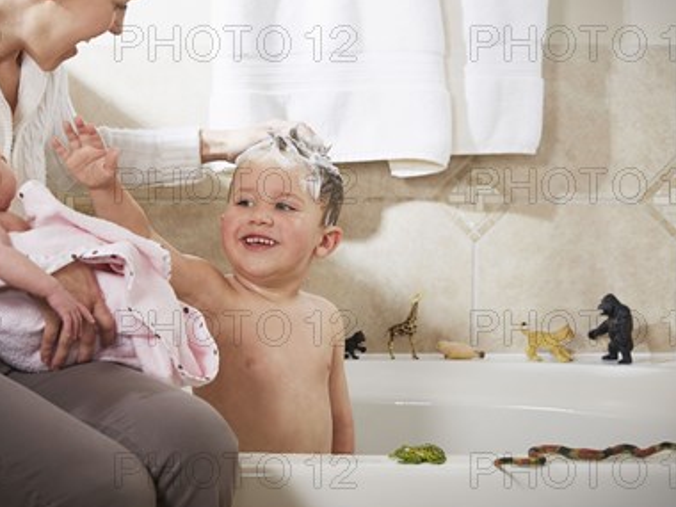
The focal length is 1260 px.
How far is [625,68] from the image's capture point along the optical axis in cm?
219

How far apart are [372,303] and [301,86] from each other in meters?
0.40

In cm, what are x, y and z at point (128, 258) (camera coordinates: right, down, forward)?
(-23, 1, 139)

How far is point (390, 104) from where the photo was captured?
206 cm

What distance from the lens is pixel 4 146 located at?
1.52 meters

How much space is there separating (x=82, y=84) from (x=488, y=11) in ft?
2.29

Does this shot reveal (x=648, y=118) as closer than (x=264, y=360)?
No

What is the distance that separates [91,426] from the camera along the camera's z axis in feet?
4.23

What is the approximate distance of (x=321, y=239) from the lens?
167 centimetres

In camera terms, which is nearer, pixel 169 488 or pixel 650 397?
pixel 169 488

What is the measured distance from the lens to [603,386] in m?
2.07

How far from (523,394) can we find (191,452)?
3.09ft

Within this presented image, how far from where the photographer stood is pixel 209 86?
2.16 metres

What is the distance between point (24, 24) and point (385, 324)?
3.01ft

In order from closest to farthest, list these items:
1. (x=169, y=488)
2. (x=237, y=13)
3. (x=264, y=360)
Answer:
(x=169, y=488), (x=264, y=360), (x=237, y=13)

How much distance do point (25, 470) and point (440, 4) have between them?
119cm

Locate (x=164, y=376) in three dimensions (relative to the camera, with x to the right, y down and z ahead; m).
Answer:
(-0.19, 0.14, 1.41)

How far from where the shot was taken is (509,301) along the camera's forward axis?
7.28ft

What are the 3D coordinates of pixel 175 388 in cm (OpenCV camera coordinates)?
(-18, 15, 136)

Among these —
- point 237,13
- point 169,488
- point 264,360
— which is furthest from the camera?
point 237,13

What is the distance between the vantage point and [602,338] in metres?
2.24

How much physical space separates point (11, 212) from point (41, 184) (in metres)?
0.07

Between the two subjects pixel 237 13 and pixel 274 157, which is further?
pixel 237 13
